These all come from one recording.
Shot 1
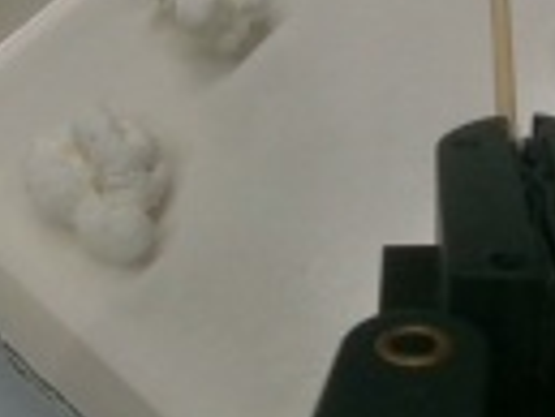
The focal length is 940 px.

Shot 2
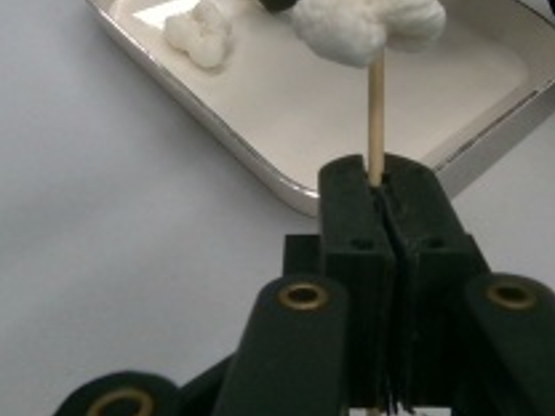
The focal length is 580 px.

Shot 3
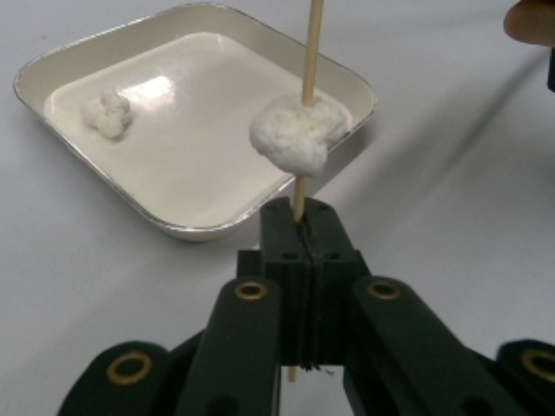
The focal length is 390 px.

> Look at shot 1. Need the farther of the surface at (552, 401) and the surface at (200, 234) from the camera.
Probably the surface at (200, 234).
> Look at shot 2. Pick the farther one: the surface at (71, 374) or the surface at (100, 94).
The surface at (100, 94) is farther.
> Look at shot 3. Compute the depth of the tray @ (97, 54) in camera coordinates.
The camera is 218mm from the tray @ (97, 54).
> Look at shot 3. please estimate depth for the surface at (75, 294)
It's 140mm away.
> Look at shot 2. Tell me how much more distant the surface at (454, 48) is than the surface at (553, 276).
Around 62mm, I think.
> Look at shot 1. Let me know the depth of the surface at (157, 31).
About 193mm.
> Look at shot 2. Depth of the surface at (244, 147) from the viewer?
The camera is 166mm from the surface at (244, 147).
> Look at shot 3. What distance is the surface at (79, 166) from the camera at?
179mm, roughly.
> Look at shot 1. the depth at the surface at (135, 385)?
Looks like 163mm.
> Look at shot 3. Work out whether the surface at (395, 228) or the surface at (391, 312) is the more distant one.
The surface at (395, 228), by depth.
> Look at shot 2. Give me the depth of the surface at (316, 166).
Maybe 187mm.
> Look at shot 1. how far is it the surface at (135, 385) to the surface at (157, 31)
Somewhere around 71mm.
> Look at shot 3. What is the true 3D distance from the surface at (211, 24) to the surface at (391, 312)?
About 252mm, straight-line.
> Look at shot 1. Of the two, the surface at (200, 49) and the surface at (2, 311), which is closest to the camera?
The surface at (2, 311) is nearer.
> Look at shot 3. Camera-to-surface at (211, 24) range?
262mm.
